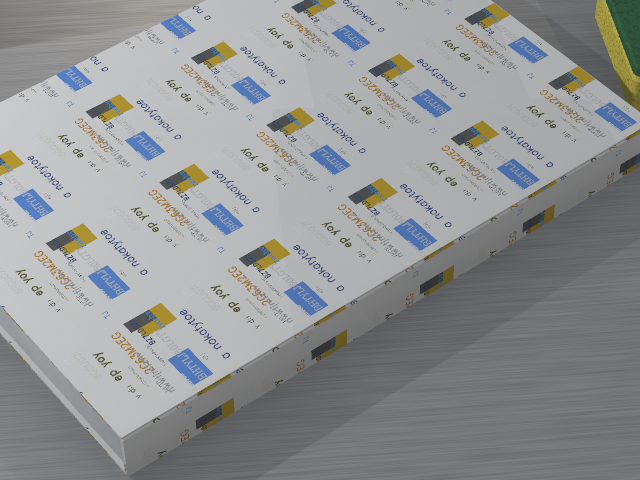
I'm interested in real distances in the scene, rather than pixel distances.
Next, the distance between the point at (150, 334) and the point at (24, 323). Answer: Approximately 0.046 metres.
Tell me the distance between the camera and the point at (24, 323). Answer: Roughly 0.711 metres from the viewpoint.
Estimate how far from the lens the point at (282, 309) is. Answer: Estimated at 0.714 metres.
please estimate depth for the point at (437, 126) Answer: About 0.779 metres.
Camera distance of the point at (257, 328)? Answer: About 0.708 metres.
